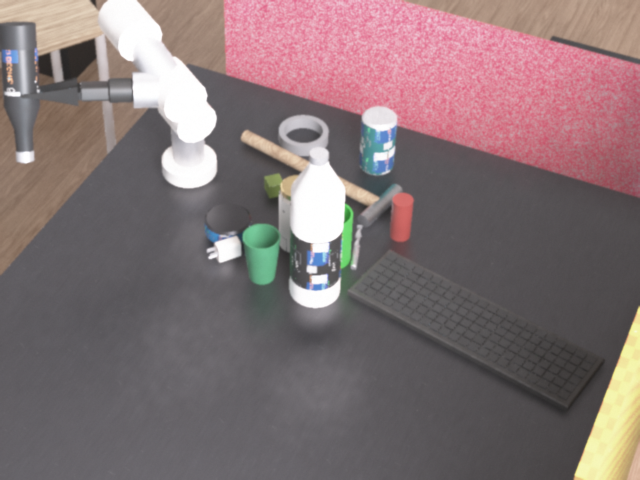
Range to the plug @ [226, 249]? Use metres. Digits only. 2.38
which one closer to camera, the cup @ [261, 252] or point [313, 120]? cup @ [261, 252]
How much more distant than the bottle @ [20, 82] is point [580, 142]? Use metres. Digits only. 0.56
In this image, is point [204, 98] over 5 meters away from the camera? no
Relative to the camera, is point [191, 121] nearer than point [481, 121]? yes
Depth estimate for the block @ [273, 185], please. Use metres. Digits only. 2.51
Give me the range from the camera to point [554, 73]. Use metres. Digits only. 2.69
